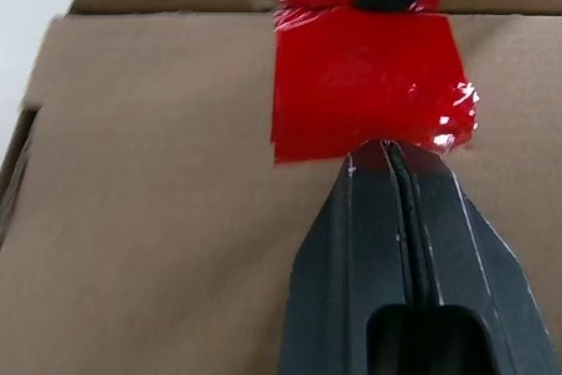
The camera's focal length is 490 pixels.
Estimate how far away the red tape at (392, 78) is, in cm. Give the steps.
Physical span ≈ 4.5 cm
Edges: (276, 78), (465, 78)
Span in pixels = 465 - 276 = 189 px
Distance = focal length * physical span / span in pixels = 490 * 4.5 / 189 = 11.7 cm
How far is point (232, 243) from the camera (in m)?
0.090
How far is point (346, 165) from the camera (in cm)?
8.0
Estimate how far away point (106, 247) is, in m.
0.089
